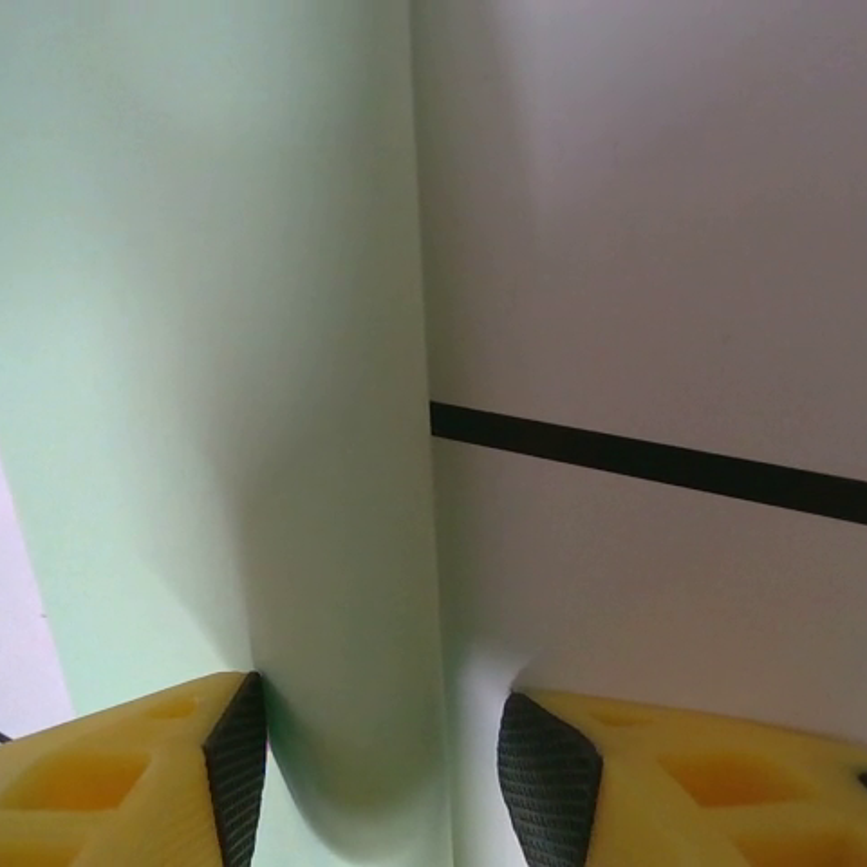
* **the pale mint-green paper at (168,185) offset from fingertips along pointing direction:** 0.5 cm
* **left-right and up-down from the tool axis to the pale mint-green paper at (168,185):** left 2.4 cm, then up 6.4 cm
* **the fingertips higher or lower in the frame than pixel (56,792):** higher
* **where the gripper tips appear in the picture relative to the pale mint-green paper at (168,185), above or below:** below
